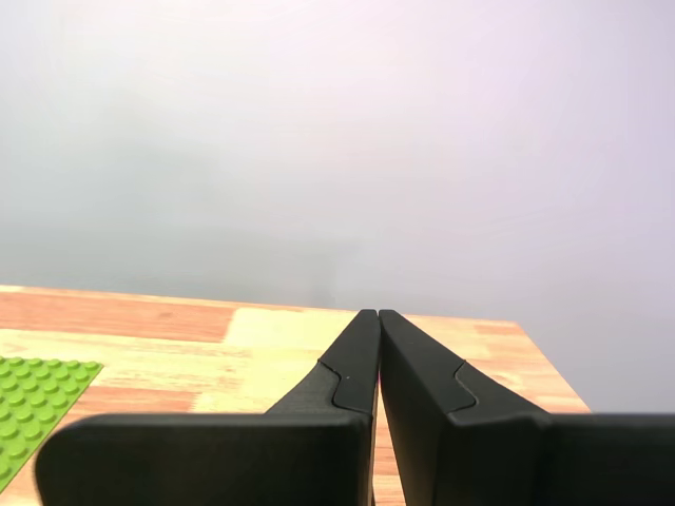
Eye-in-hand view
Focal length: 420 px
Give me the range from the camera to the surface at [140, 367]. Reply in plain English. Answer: The distance between the lens and the surface at [140, 367] is 386 millimeters.
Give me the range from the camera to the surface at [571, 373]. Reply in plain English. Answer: The distance between the lens and the surface at [571, 373] is 1190 millimeters.
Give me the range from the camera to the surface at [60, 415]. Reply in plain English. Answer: The distance between the lens and the surface at [60, 415] is 323 millimeters.
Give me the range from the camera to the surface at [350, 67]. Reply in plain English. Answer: The distance between the lens and the surface at [350, 67] is 893 millimeters.
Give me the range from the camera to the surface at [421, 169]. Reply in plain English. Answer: The distance between the lens and the surface at [421, 169] is 975 millimeters.
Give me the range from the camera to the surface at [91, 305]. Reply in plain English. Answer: The distance between the lens and the surface at [91, 305] is 478 millimeters.
